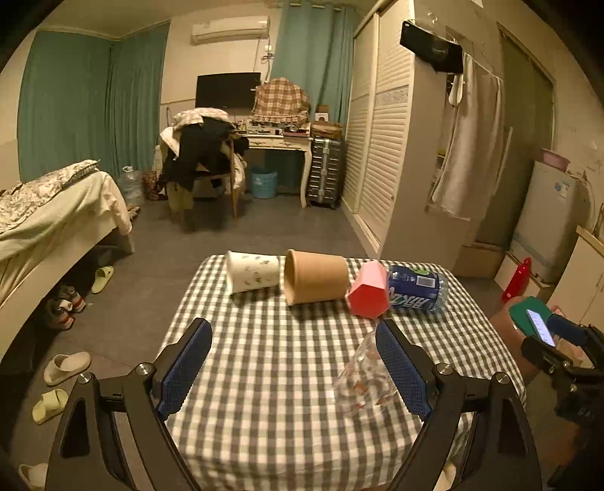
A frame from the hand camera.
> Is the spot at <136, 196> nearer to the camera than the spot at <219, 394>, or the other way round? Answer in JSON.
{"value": "spot at <219, 394>"}
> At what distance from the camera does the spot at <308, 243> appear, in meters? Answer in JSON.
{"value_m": 1.70}
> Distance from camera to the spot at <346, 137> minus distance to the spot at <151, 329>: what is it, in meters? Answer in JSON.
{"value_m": 1.40}
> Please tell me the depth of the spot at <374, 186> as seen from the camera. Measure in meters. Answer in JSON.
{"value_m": 1.59}
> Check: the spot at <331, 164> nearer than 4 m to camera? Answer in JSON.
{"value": true}
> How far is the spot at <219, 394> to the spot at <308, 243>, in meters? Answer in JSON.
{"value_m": 1.51}
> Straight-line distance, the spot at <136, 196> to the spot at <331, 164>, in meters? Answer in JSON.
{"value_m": 2.12}
